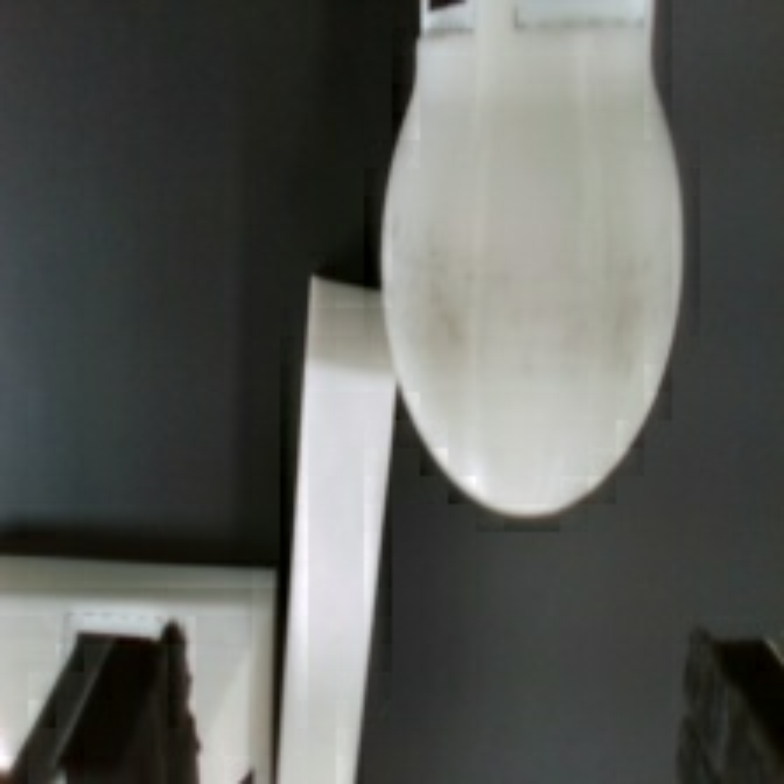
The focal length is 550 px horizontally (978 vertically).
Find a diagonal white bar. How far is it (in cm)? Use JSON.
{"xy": [348, 383], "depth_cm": 12.2}
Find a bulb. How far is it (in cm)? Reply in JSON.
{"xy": [533, 264], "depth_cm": 9.2}
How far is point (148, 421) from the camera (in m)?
0.15
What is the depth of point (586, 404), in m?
0.10
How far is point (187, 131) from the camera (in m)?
0.14
